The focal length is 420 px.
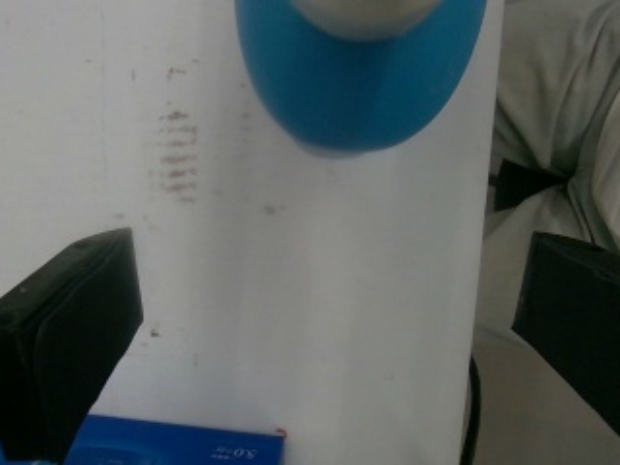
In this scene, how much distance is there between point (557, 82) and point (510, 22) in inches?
2.87

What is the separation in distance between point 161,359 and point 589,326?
33.6 cm

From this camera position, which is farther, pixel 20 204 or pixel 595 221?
pixel 595 221

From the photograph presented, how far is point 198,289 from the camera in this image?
0.340m

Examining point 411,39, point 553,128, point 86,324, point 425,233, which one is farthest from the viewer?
point 553,128

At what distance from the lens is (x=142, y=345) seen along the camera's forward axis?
1.142 ft

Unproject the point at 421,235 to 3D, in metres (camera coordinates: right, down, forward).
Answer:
(0.084, 0.002, 0.327)

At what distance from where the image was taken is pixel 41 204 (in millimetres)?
339

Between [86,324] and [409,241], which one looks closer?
[86,324]

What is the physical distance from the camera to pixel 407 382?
34.0cm

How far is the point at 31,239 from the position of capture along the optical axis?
0.342 meters

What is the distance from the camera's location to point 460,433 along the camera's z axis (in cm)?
34.3

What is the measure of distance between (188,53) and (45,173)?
0.155 meters

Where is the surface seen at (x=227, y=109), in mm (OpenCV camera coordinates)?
(-64, -95, 322)

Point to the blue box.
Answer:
(175, 454)

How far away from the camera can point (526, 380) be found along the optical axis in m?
0.942

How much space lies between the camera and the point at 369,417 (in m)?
0.345

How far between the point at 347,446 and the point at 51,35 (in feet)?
1.349
